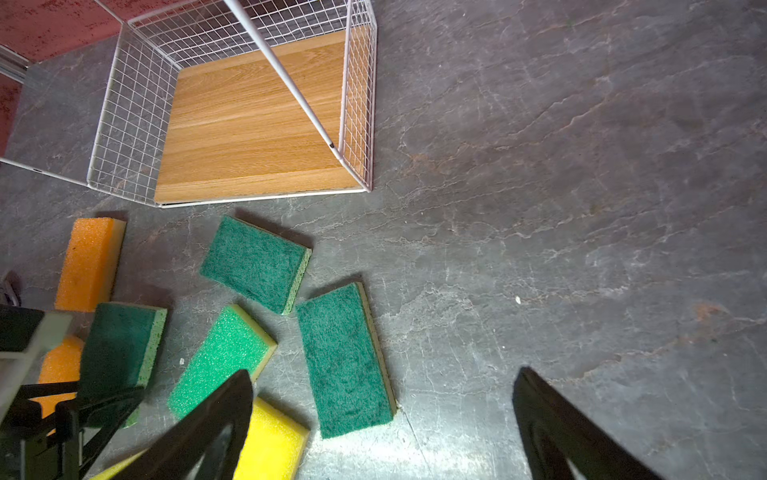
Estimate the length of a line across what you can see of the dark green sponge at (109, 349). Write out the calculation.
Physical size ~ 8.2 cm
Endpoints: (85, 343), (154, 361)
Apparent size = sqrt((154 - 85)**2 + (361 - 343)**2) = 71 px
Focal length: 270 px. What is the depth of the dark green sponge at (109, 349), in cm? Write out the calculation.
Depth = focal length * physical size / apparent size = 270 * 8.2 / 71 = 31.2 cm
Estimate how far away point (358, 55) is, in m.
0.28
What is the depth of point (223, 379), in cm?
27.7
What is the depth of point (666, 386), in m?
0.20
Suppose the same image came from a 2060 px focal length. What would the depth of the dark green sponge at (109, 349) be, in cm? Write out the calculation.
Depth = focal length * physical size / apparent size = 2060 * 8.2 / 71 = 237.9 cm
